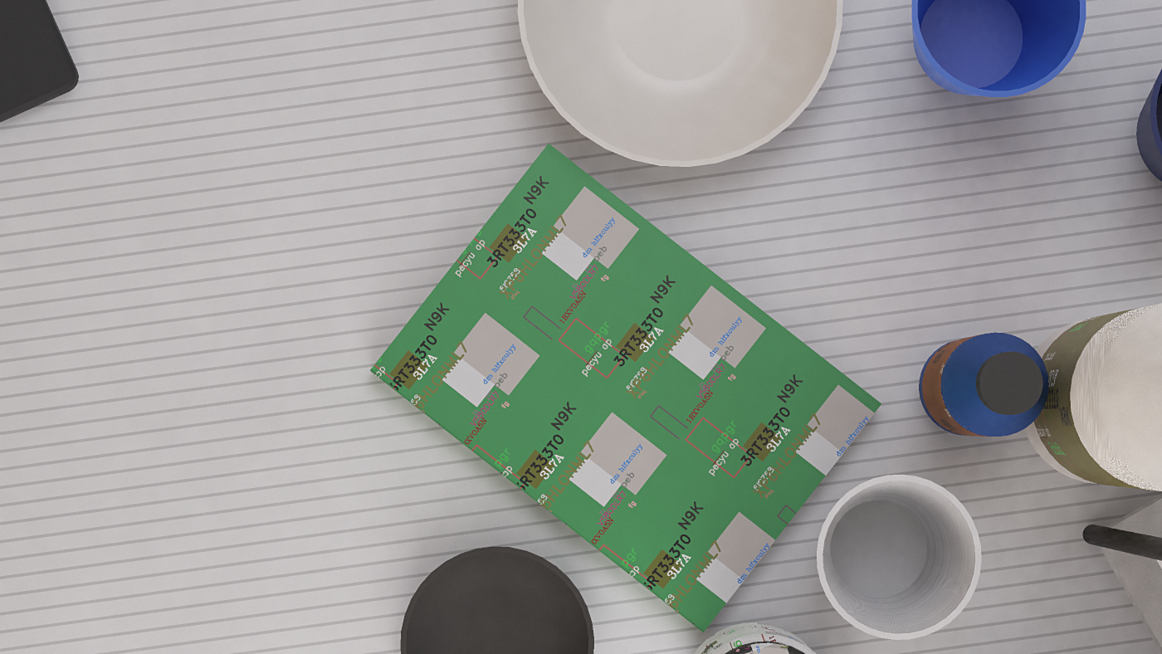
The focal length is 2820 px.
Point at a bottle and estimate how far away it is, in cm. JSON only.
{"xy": [984, 385], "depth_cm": 133.3}
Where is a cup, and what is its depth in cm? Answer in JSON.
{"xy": [899, 557], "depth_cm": 147.7}
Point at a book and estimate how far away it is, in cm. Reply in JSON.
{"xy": [626, 388], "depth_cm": 146.8}
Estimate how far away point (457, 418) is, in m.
1.467
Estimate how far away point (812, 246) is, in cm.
148.7
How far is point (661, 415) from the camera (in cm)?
146.7
